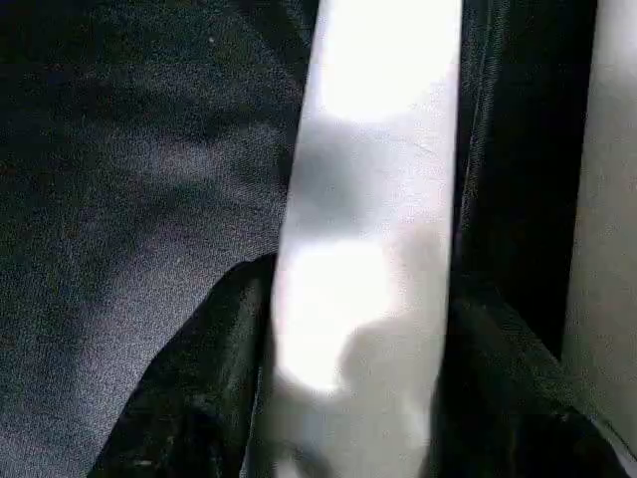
(1) Based on this photo, what's the distance between the leg at (368,198) and the spot at (154,174)? Give it in cm. Number only.
Solution: 8.3
(2) So how far is the spot at (224,207) from the spot at (45,199)? Give it in cm. Number only.
Solution: 6.3
(3) Quick one: the leg at (368,198) or the spot at (79,274), which is farther out from the camera?
Solution: spot at (79,274)
